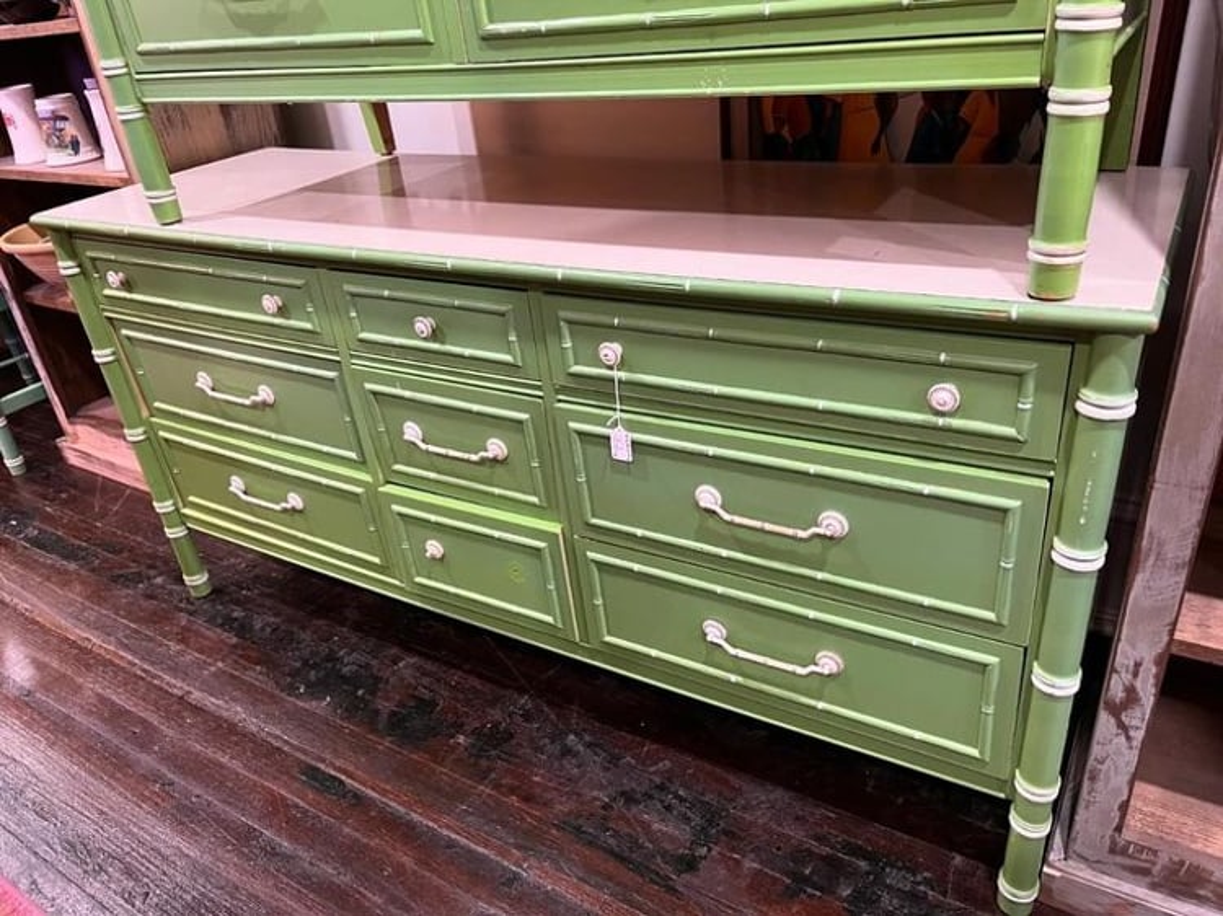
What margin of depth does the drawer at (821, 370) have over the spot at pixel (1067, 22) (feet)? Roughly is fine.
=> 1 ft.
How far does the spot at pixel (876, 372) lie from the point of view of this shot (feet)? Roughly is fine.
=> 5 ft.
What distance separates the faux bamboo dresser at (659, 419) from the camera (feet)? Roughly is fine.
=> 6 ft.
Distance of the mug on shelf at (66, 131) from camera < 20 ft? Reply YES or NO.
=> YES.
